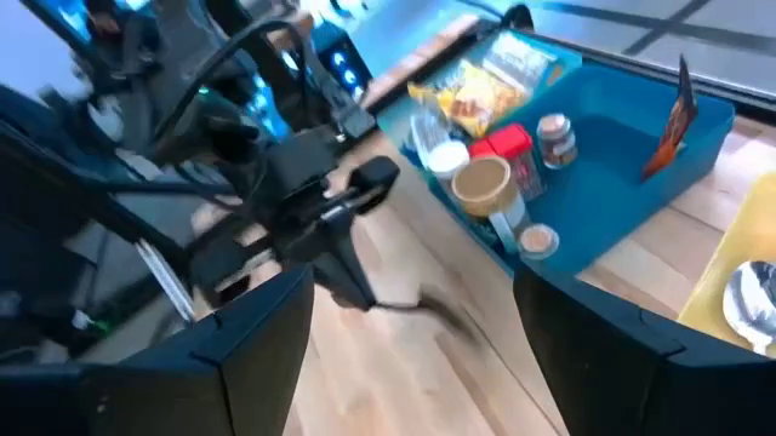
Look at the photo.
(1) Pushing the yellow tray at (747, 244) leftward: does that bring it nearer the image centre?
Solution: yes
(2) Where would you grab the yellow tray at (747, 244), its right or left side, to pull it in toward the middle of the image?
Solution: left
